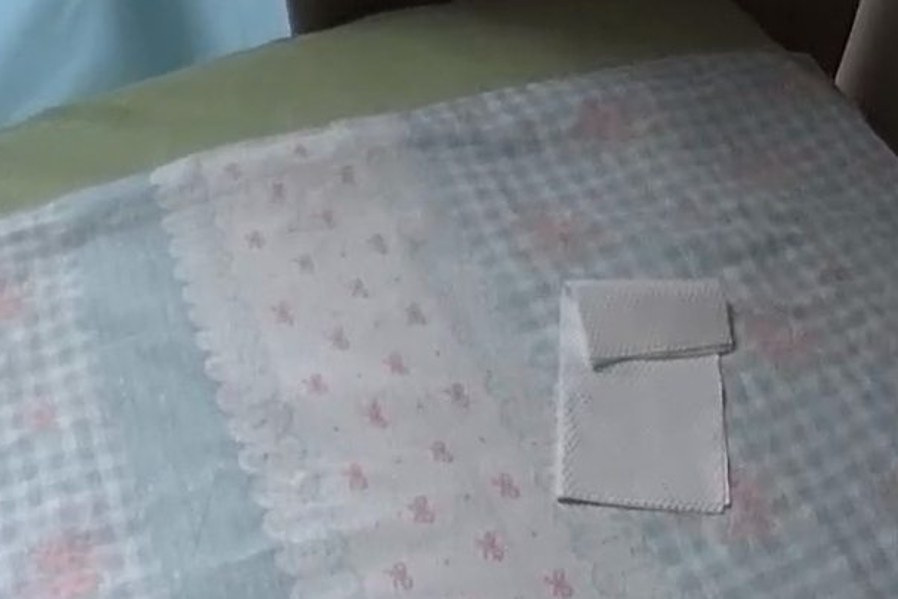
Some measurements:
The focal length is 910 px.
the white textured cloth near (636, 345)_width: 10 cm
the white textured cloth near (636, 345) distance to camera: 53 cm
